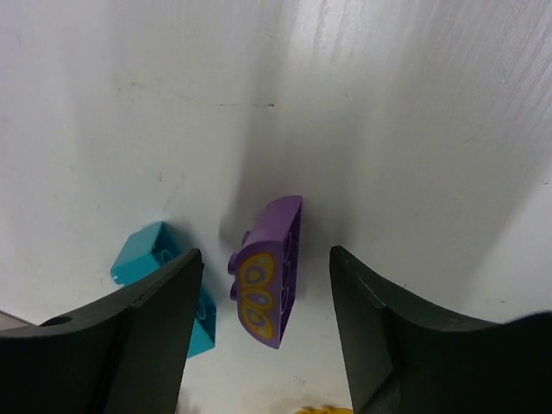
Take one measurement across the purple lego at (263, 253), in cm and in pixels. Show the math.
True span ≈ 6.0 cm
Opposite edges: (257, 340), (267, 205)
Span in the image = √((267 - 257)² + (340 - 205)²) = 135 px
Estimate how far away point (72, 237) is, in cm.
20.2
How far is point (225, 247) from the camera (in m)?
0.172
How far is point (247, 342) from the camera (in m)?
0.211
